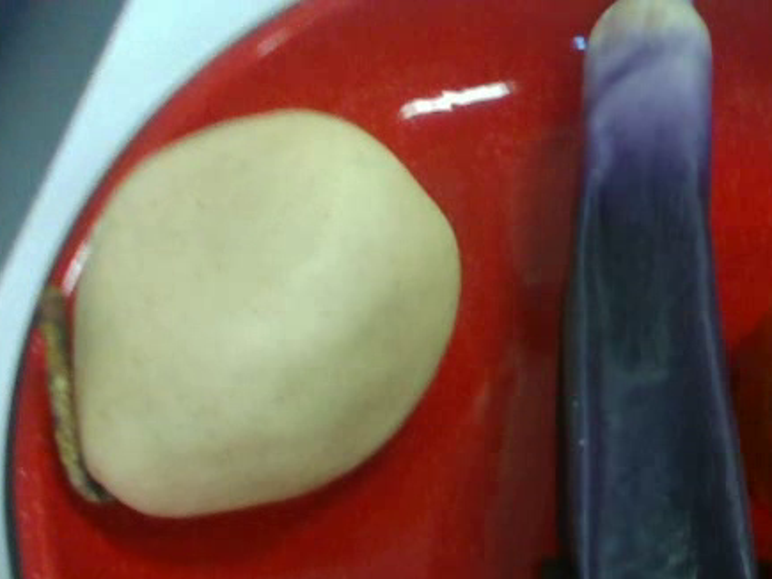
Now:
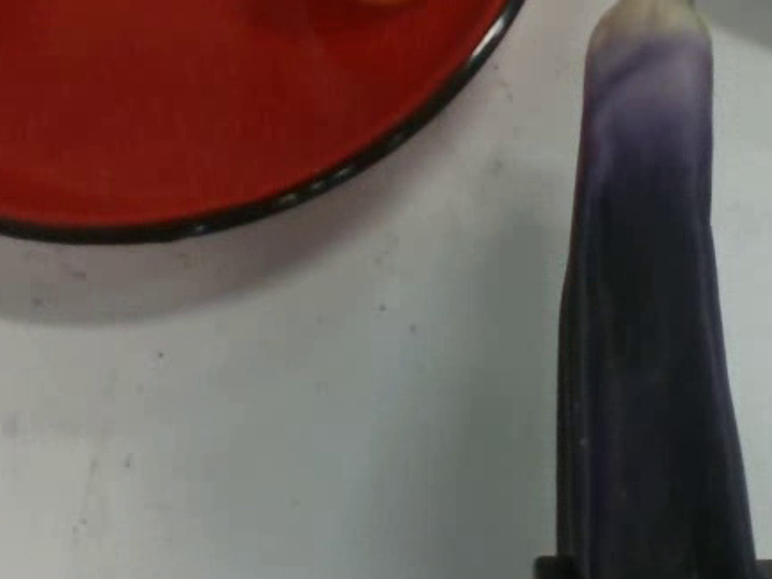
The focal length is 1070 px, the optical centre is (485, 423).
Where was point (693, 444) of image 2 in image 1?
moved
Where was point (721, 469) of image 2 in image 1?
moved
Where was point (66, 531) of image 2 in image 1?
out of view
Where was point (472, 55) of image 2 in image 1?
out of view
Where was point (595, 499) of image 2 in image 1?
moved
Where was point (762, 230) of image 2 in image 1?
out of view
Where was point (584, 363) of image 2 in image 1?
moved
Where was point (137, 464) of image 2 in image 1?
out of view
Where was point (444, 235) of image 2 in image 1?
out of view
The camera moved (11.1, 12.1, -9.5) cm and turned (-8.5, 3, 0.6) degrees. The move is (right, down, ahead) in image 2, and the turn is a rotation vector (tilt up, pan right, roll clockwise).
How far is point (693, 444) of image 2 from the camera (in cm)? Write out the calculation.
Same point in image 1: it moved, so can't triangulate
Depth by eye: about 17.8 cm
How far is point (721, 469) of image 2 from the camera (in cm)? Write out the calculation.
Same point in image 1: it moved, so can't triangulate
Depth by eye: about 17.6 cm
